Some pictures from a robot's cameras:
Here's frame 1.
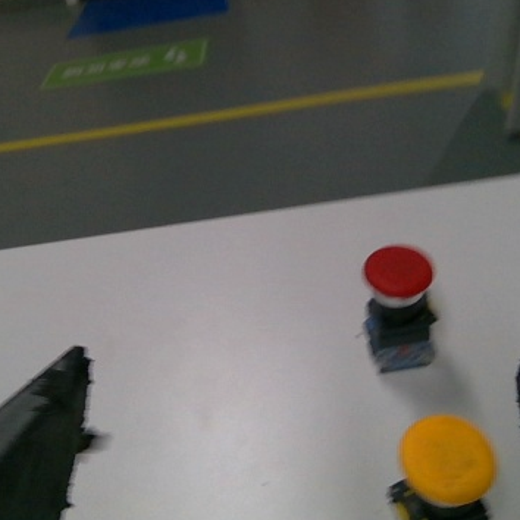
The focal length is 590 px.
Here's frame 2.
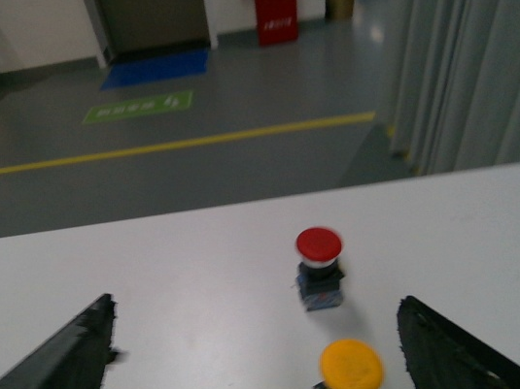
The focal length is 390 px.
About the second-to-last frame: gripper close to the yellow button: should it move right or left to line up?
right
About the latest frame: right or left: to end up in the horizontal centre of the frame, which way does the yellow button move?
left
